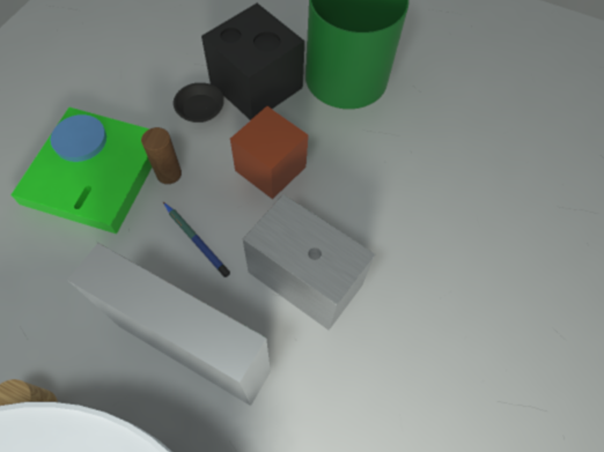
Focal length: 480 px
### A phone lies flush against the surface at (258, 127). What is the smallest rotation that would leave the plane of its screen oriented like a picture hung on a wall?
90 degrees

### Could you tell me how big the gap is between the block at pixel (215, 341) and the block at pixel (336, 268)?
6 cm

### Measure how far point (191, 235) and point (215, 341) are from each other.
16 cm

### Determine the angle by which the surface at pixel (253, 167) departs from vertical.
0 degrees

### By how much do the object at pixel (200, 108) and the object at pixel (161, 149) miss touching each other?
5 cm

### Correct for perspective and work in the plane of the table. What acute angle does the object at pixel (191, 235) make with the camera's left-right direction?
48 degrees

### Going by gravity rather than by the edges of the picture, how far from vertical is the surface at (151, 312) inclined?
90 degrees

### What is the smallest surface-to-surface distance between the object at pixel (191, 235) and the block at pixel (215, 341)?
5 cm

